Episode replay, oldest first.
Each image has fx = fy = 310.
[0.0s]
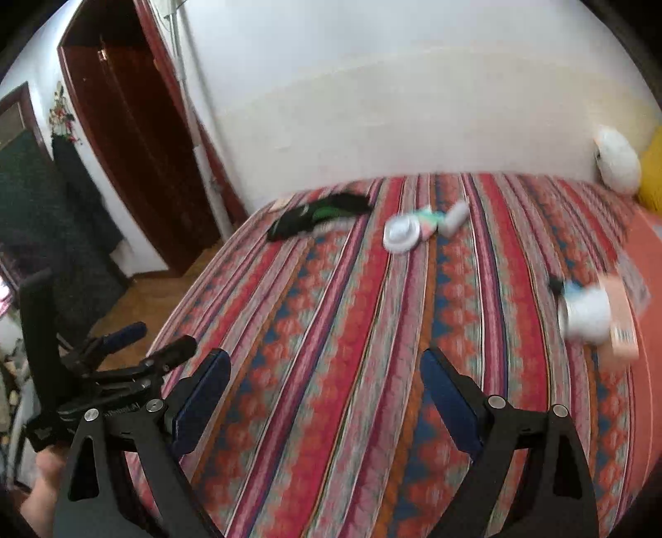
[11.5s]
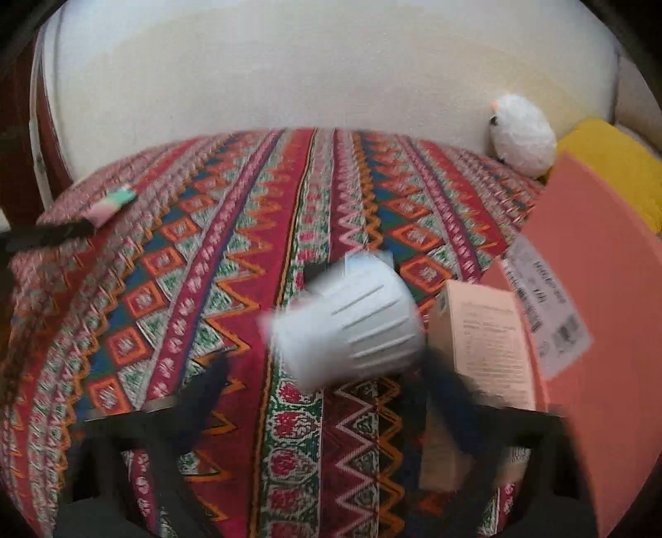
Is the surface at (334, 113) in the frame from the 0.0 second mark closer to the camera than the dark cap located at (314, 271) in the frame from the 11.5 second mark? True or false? False
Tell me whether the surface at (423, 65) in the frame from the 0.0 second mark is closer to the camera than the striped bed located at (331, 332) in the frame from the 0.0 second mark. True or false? False
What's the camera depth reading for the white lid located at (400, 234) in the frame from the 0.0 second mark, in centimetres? 41.1 centimetres
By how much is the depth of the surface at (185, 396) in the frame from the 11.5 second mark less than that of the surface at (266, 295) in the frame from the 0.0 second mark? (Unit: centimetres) 36.4 centimetres
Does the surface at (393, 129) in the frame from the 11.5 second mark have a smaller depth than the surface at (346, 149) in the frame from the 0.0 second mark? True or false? True
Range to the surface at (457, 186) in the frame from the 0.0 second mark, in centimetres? 49.9 centimetres
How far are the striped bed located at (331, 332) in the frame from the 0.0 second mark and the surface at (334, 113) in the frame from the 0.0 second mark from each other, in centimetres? 56.8 centimetres
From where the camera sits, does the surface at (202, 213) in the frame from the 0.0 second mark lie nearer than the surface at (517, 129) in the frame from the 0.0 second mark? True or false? False
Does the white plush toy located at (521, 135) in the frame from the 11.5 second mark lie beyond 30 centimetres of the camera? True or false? True
